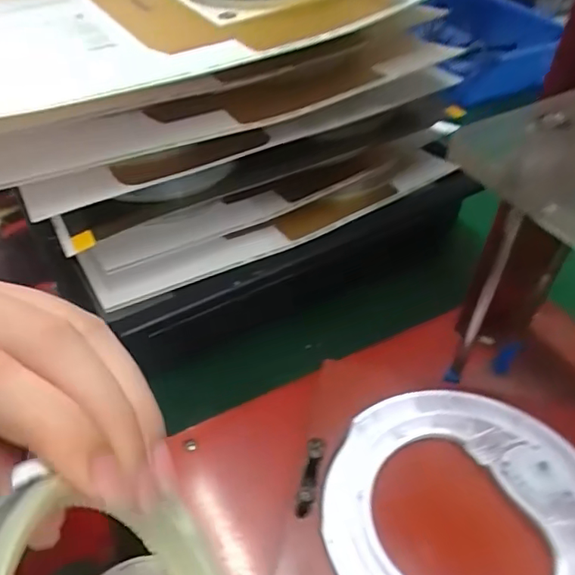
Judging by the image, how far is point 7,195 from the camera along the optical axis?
1.982 ft

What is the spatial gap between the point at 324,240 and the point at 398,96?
0.109m

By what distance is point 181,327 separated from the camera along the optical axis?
371mm

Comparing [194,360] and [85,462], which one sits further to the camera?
[194,360]

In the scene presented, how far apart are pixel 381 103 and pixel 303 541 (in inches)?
10.93

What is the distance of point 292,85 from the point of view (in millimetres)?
365

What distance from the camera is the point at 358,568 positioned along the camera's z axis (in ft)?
0.799

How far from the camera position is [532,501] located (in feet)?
0.876

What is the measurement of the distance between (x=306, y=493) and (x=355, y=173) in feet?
0.836

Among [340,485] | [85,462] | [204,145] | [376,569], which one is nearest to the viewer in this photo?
[85,462]

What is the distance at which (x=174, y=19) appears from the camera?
0.351m

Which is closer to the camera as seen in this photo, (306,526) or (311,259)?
(306,526)

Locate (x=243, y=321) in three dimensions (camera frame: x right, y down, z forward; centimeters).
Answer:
(-3.3, 2.5, 39.4)

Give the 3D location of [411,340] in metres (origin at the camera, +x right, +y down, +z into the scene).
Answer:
(0.079, 0.035, 0.363)

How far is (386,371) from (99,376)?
21.1 centimetres

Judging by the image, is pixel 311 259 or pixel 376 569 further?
pixel 311 259

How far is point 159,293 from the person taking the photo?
38.2 centimetres

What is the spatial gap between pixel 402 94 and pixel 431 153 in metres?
0.090

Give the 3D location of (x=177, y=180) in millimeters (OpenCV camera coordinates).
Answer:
(-69, -66, 341)

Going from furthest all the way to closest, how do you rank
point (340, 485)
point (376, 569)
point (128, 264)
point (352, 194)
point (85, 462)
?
point (352, 194)
point (128, 264)
point (340, 485)
point (376, 569)
point (85, 462)

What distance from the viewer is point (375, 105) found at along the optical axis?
379mm

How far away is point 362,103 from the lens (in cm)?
37.0

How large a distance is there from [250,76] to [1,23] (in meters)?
0.201
